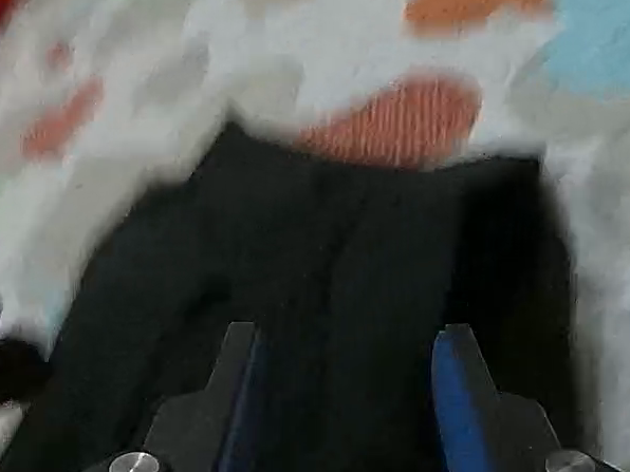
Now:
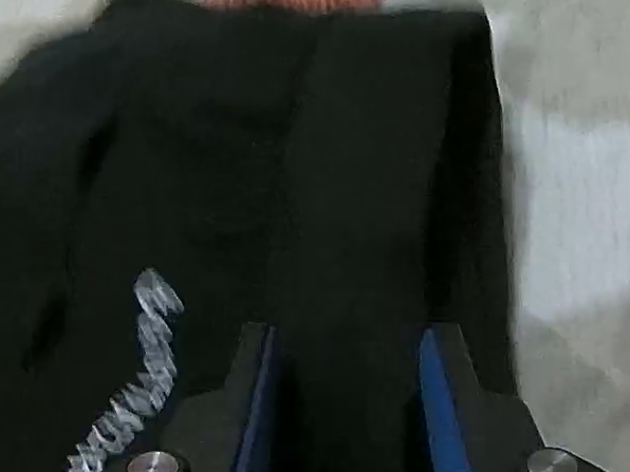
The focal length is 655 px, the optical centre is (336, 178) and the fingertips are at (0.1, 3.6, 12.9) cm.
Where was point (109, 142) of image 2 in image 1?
[216, 300]
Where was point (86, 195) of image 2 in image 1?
[189, 331]
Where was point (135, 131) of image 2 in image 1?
[242, 291]
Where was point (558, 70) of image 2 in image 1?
out of view
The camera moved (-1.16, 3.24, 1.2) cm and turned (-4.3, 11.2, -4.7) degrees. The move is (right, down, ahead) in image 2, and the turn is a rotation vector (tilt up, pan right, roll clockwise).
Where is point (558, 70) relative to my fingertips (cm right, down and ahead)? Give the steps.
Match in image 1: out of view, so can't triangulate
Estimated depth ≈ 20.0 cm
Right of the camera ≈ 7.2 cm
Down from the camera ≈ -3.5 cm
Offset = (right, down, depth) - fingertips = (7.2, -3.5, 20.0) - (0.1, 3.6, 12.9) = (7.1, -7.1, 7.1) cm
Would the fingertips close on that exact spot? no
